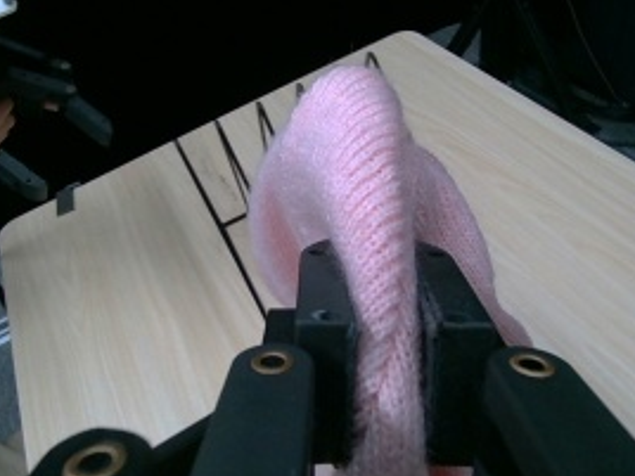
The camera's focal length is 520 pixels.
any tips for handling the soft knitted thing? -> hold it gently and don't tug, so the knit doesn't stretch or snag.
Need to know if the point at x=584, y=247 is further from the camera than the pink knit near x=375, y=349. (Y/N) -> Y
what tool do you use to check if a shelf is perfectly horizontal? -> a spirit level
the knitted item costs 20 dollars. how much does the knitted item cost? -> it costs 20 dollars.
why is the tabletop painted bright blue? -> it isn't blue, it's a pale wood color
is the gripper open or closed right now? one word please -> closed
